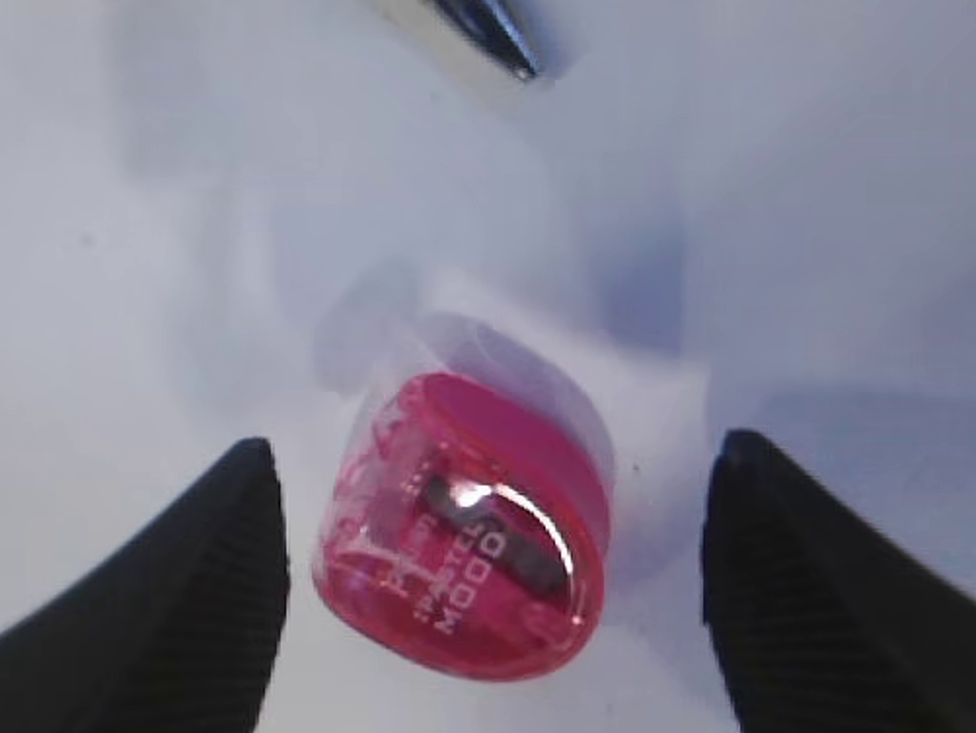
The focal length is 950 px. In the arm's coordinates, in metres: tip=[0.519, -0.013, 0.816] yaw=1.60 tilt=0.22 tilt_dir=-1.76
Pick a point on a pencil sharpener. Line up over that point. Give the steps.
Pencil sharpener: at (464, 537)
Going straight down, the gripper lands at: (502, 418)
Error right in the image ≈ -0.004 m
Error up in the image ≈ -0.014 m
Image right, in the arm's axes = (cos(yaw), sin(yaw)) = (cos(1.60), sin(1.60)) = (-0.029, 1.000)
Image up, in the arm's axes = (-sin(yaw), cos(yaw)) = (-1.000, -0.029)
Move = error right × image right + error up × image up = -0.004 × (-0.029, 1.000) + (-0.014) × (-1.000, -0.029) = (0.014, -0.004) m
Target = tip + move = (0.519, -0.013) + (0.014, -0.004) = (0.533, -0.017) m
Distance to move = √(0.014² + (-0.004)²) = 0.015 m
Lined up already (within 0.02 m)? 0.015 < 0.02, so yes
